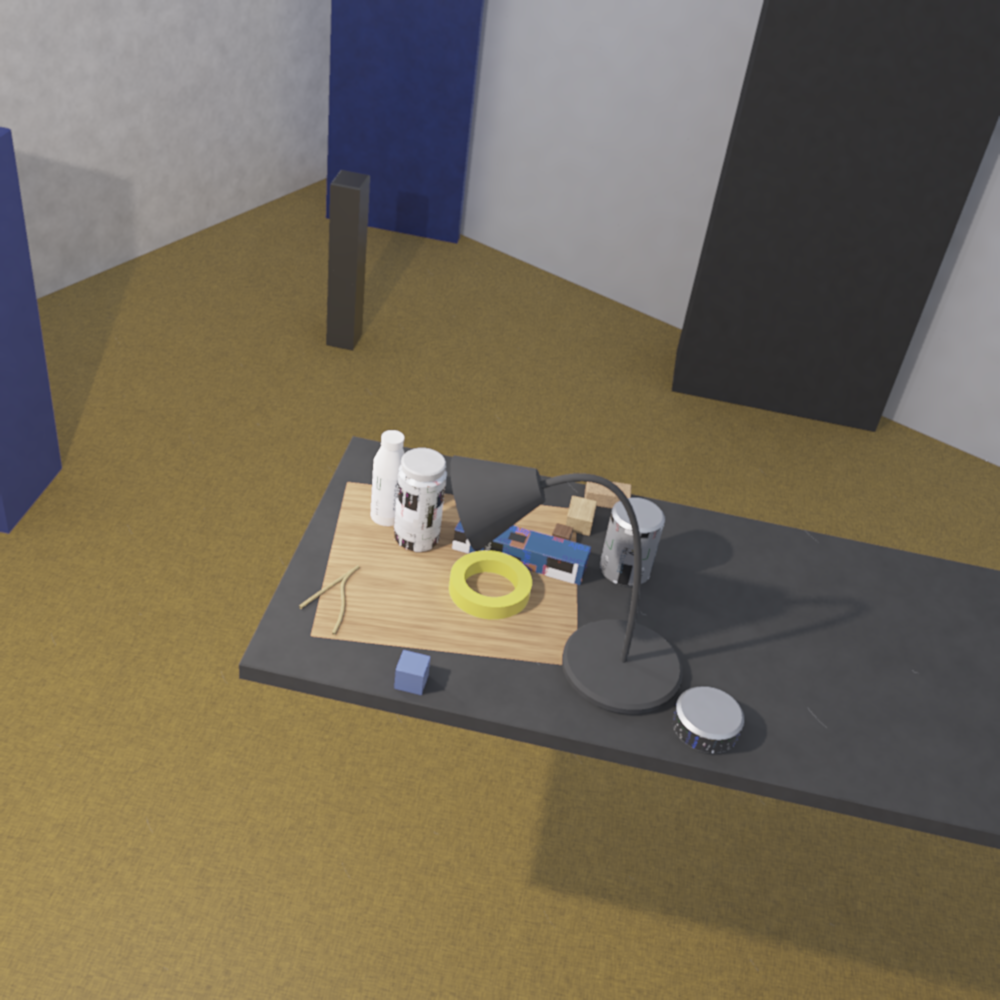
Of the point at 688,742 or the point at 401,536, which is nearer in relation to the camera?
the point at 688,742

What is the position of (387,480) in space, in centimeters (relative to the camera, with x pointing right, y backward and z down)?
(-16.0, -165.9, -2.8)

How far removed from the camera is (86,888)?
216.2cm

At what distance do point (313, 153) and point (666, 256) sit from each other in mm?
1494

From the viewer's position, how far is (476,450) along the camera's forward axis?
3351 millimetres

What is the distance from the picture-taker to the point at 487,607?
1.57 m

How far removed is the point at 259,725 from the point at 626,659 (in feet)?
4.00

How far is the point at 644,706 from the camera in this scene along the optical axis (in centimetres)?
147.8

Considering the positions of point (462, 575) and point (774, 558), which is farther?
point (774, 558)

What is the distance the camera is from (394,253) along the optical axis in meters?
4.21

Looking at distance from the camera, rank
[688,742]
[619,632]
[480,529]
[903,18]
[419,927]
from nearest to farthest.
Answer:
1. [480,529]
2. [688,742]
3. [619,632]
4. [419,927]
5. [903,18]

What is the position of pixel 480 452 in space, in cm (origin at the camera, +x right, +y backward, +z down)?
(-5.6, -334.6, -13.6)

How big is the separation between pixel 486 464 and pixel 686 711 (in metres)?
0.41

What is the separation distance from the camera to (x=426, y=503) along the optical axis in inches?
63.54

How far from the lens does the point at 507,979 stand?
2.12m

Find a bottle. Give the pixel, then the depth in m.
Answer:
(387, 478), 1.657 m

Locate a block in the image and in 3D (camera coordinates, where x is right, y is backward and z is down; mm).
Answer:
[563, 531], at (93, -1717, 46)

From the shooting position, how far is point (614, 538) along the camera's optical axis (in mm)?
1631

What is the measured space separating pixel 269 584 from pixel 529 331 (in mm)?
1469
